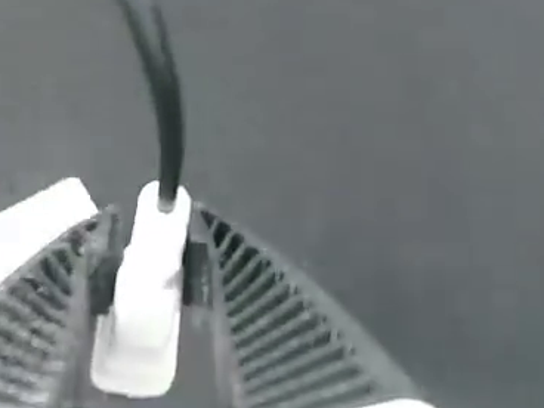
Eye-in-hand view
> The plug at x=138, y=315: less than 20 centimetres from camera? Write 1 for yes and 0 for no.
1
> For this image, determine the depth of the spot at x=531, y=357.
About 0.236 metres from the camera.
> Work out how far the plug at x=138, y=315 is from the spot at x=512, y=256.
Approximately 0.173 metres.
